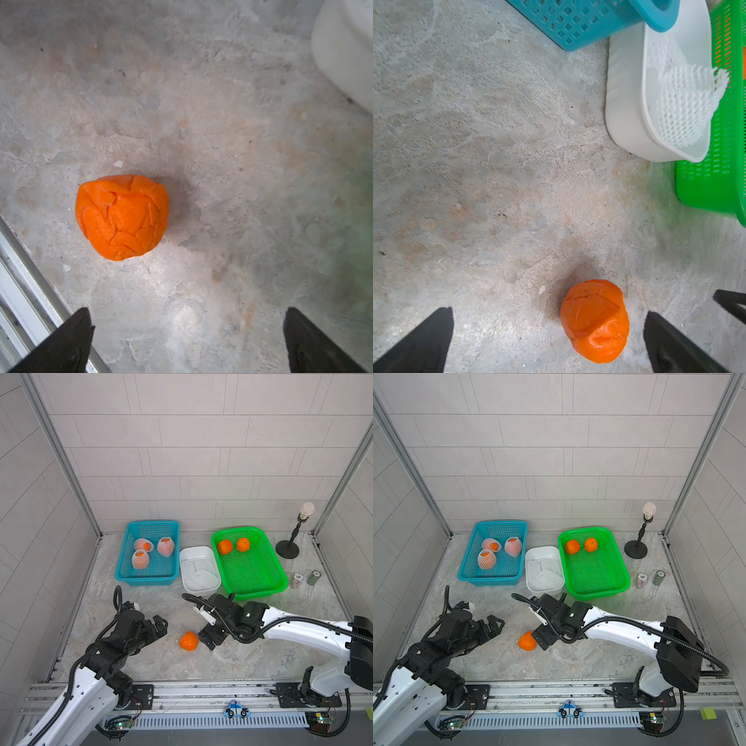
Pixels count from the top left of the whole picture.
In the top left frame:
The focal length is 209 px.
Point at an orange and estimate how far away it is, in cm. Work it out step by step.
Pixel: (123, 216)
Endpoints: (78, 222), (168, 212)
Size in the image = √((168 - 78)² + (222 - 212)²) = 91 px
Actual size ≈ 6.9 cm
Depth = focal length · actual size / size in the image = 209 · 6.9 / 91 = 15.8 cm
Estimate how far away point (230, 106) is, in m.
0.200
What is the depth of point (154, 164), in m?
0.208
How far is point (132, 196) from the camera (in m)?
0.156
